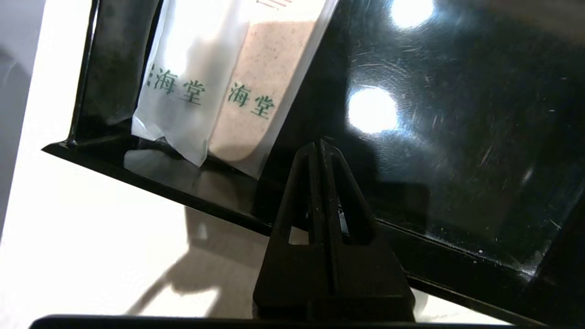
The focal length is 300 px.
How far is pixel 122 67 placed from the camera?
130 millimetres

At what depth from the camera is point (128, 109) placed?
0.461 ft

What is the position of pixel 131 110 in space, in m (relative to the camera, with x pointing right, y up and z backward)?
(-0.078, 0.026, -0.142)

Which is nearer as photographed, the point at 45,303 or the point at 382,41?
the point at 382,41

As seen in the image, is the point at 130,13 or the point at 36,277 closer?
the point at 130,13

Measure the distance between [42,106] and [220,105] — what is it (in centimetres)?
9.0

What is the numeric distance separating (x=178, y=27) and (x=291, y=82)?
56mm

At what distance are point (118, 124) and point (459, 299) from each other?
6.43 inches

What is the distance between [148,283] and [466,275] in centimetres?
15.7

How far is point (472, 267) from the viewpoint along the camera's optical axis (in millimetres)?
137

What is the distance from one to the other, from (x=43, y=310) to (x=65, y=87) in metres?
0.13

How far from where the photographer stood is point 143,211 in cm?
15.3

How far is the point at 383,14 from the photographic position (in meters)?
0.13

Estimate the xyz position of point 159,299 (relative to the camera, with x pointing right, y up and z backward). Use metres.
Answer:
(-0.073, -0.072, -0.161)

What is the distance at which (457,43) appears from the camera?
13.2 centimetres

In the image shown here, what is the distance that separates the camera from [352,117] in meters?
0.14

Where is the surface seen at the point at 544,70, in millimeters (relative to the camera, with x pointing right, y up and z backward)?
(109, 42, -131)

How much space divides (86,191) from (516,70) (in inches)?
8.42

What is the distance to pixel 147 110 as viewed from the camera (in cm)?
14.3

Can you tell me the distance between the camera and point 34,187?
155 mm

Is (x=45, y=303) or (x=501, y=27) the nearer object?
(x=501, y=27)
